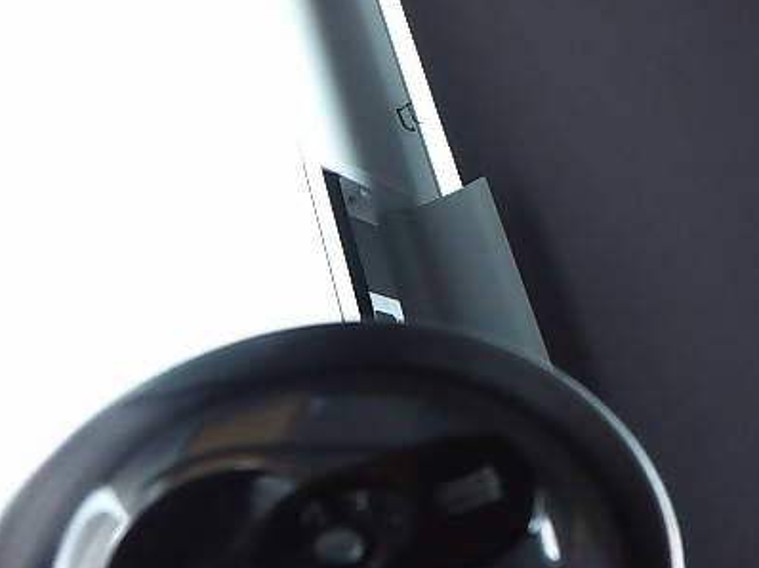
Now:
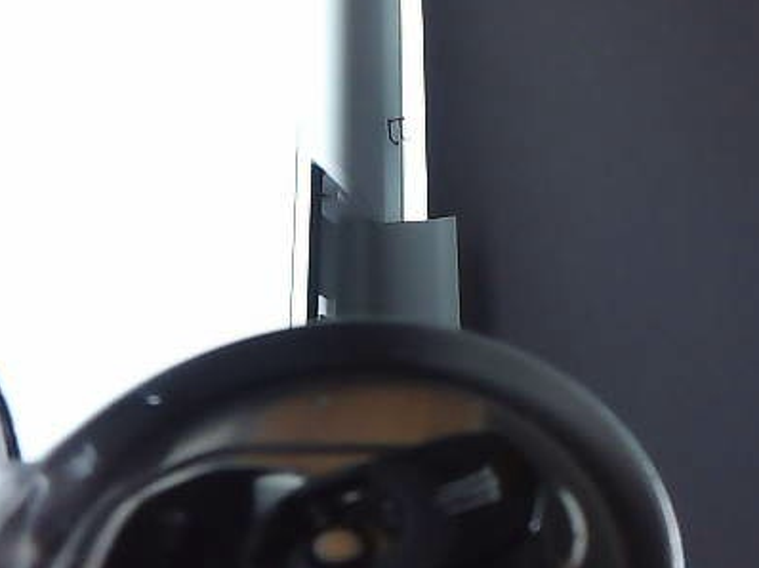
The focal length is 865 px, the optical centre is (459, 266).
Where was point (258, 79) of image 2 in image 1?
[241, 107]
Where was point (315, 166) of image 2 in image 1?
[327, 172]
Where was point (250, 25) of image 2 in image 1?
[217, 60]
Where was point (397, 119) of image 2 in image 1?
[406, 105]
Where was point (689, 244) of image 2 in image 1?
[725, 122]
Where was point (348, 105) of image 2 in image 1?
[348, 108]
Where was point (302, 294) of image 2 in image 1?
[349, 296]
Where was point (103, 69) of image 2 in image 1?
[70, 140]
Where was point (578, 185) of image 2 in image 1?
[596, 105]
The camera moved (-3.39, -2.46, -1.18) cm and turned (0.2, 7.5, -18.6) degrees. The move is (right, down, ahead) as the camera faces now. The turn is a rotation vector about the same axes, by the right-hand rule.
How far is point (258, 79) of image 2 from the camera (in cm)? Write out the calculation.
Same point in image 1: (241, 107)
Lens distortion: small
With the camera's turn undone = (241, 107) rotated by (-0.2, -7.5, 18.6) degrees = (183, 22)
Disparity in x = 183 - 258 = -75 px
Pixels from centre = 183 - 459 = -276 px
Depth = (focal length * move right - pixels from centre * move ahead) / disparity = (865 * (-3.39) - (-276) * (-1.18)) / (-75) = (-2932.35 - 325.68) / (-75) = -3258.03 / (-75) = 43.4 cm
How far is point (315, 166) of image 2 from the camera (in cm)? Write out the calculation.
Same point in image 1: (327, 172)
Lens distortion: small
With the camera's turn undone = (327, 172) rotated by (-0.2, -7.5, 18.6) degrees = (248, 116)
Disparity in x = 248 - 315 = -67 px
Pixels from centre = 248 - 459 = -211 px
Depth = (focal length * move right - pixels from centre * move ahead) / disparity = (865 * (-3.39) - (-211) * (-1.18)) / (-67) = (-2932.35 - 248.98) / (-67) = -3181.33 / (-67) = 47.5 cm
